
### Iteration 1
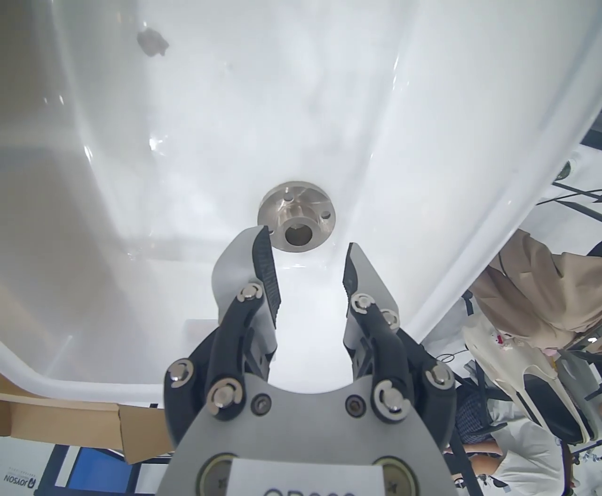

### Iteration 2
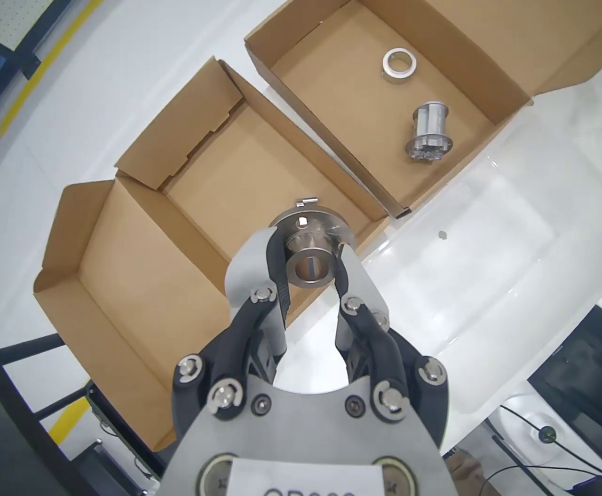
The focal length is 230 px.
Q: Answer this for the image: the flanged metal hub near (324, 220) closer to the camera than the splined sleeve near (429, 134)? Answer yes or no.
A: yes
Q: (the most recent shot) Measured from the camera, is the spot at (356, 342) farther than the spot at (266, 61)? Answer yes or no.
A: no
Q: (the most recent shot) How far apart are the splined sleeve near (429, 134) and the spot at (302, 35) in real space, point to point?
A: 25.3 centimeters
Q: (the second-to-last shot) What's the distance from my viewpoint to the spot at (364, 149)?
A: 14.2 centimeters
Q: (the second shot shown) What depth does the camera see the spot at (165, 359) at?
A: 33.8 centimeters
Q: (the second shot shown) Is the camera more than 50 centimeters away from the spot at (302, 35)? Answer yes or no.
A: no
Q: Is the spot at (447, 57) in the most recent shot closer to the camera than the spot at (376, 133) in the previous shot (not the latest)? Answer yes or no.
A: no
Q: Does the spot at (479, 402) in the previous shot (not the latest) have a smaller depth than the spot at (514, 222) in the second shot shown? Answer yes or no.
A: no
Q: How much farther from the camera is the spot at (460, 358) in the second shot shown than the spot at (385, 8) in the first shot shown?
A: 21.6 centimeters
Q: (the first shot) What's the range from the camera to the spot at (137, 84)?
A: 10.7 centimeters
